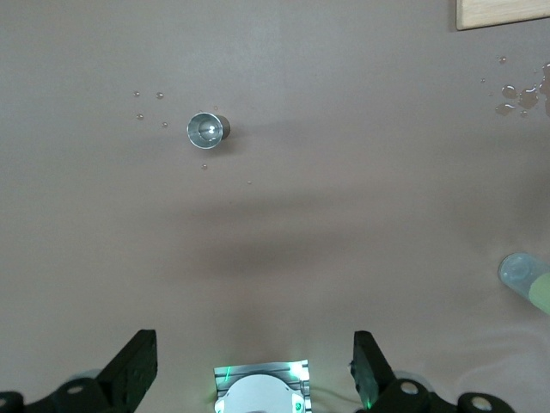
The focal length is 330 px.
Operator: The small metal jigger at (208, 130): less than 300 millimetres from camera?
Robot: no
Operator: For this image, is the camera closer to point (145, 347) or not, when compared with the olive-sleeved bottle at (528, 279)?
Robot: yes
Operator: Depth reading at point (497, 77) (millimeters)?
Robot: Looking through the camera, point (497, 77) is about 548 millimetres away.
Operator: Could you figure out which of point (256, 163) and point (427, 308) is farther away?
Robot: When point (256, 163) and point (427, 308) are compared by camera distance, the farther is point (427, 308).
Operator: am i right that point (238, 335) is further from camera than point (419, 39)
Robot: yes
